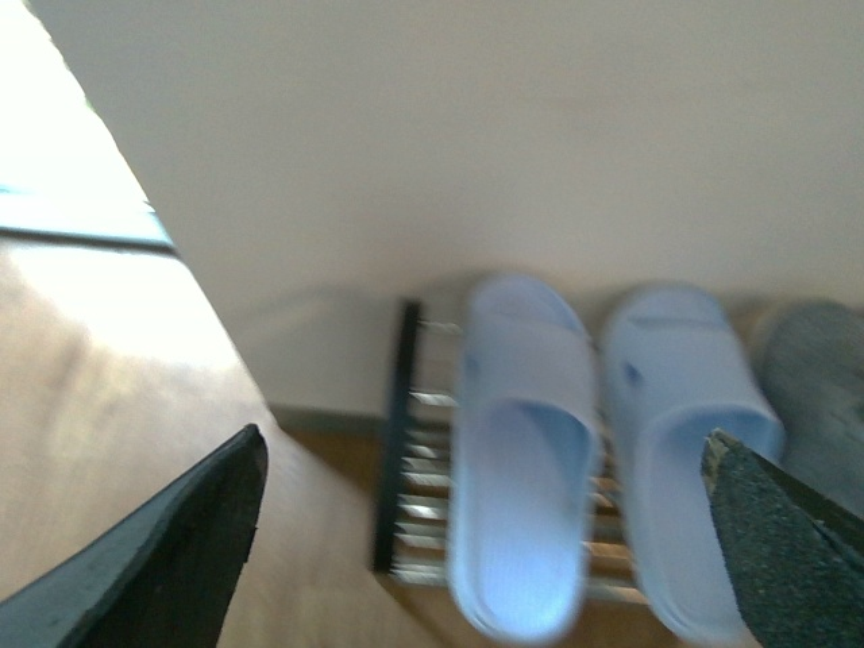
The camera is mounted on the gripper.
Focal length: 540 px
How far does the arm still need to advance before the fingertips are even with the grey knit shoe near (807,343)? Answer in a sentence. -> The along-axis distance from the fingertips to the grey knit shoe near (807,343) works out to 238 mm.
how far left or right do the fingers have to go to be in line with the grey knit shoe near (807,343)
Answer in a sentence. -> Measured sideways from the fingers, the position of the grey knit shoe near (807,343) is 252 mm right.
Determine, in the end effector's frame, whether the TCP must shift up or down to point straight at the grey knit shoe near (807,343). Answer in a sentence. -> In the tool frame, pointing straight at the grey knit shoe near (807,343) requires the gripper to move down.
